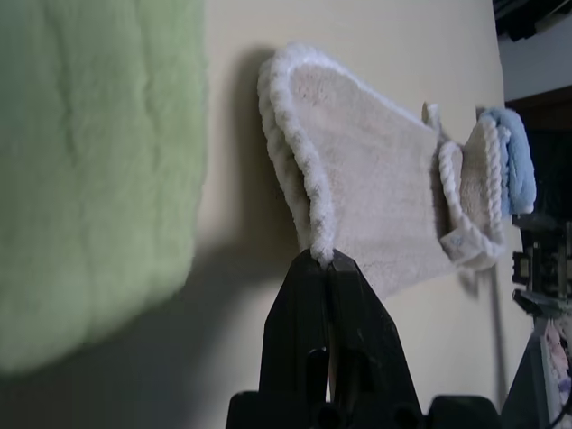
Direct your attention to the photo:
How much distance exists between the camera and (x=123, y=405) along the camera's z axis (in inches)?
4.49

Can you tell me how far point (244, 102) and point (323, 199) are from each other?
7.6 centimetres

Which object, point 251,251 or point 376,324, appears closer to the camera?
point 376,324

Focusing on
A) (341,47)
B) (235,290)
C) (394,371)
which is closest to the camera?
(394,371)

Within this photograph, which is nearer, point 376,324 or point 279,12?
point 376,324

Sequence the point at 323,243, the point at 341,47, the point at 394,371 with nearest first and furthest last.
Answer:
the point at 394,371, the point at 323,243, the point at 341,47

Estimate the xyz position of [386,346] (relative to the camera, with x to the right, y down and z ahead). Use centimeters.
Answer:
(2.2, 2.9, 7.7)

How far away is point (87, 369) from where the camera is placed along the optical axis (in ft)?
0.35

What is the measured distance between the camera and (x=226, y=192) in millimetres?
155

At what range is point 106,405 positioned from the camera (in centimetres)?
11.0

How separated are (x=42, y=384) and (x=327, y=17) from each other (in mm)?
248

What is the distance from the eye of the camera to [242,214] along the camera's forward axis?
161 millimetres

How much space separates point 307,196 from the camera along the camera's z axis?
12.3 centimetres

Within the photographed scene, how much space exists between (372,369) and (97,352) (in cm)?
8.5

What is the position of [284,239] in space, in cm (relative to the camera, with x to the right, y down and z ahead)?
(-0.1, 1.3, 18.0)

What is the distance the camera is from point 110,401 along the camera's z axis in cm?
11.1

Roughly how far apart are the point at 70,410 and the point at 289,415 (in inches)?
3.19

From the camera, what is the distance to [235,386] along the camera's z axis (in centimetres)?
14.6

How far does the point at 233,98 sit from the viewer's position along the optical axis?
162mm

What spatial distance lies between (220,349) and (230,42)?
13.7 centimetres

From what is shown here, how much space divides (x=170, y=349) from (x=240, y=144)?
0.295ft

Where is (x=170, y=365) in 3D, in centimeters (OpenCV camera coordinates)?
(-4.2, 5.4, 12.7)
